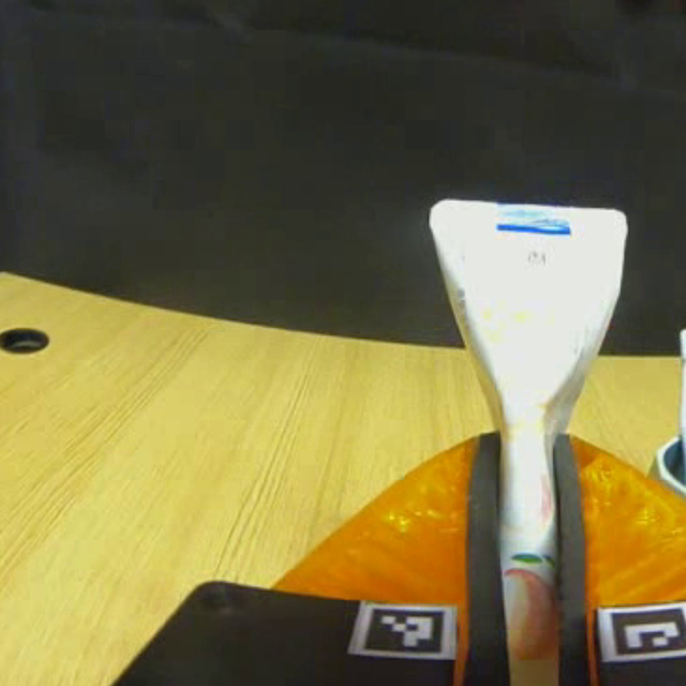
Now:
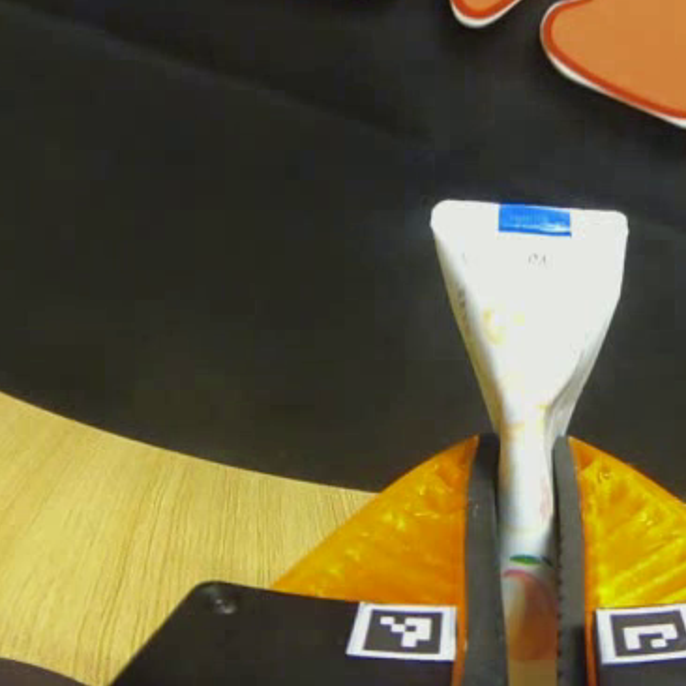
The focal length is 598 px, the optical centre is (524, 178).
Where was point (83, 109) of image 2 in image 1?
[351, 98]
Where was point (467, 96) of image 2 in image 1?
[641, 40]
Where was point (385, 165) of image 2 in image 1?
[594, 100]
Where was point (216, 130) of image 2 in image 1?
[464, 95]
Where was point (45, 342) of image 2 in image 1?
[336, 278]
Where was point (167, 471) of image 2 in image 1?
[445, 360]
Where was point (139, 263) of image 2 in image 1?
[416, 201]
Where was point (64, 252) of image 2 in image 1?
[351, 205]
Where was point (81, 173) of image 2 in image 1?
[358, 144]
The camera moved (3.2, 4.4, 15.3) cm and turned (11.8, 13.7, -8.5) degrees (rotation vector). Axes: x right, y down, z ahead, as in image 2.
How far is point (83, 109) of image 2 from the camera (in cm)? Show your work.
Same point in image 1: (351, 98)
Lens distortion: too large to triangulate
Depth ~ 33.1 cm
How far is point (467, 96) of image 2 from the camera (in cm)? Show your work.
Same point in image 1: (641, 40)
Lens distortion: too large to triangulate
Depth ~ 41.9 cm
